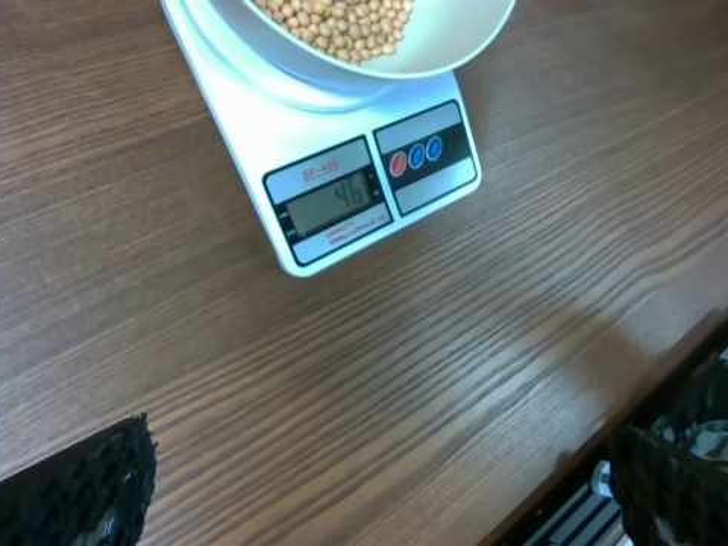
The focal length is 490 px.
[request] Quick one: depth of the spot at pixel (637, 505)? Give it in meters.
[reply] Estimated at 0.088 meters.
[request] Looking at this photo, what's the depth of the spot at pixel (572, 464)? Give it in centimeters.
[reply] I'd estimate 39.8 centimeters.
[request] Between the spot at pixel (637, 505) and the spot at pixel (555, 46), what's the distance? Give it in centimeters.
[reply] The distance is about 37.9 centimeters.
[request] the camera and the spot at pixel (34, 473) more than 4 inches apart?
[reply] no
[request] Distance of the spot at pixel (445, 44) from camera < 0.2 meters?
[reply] no
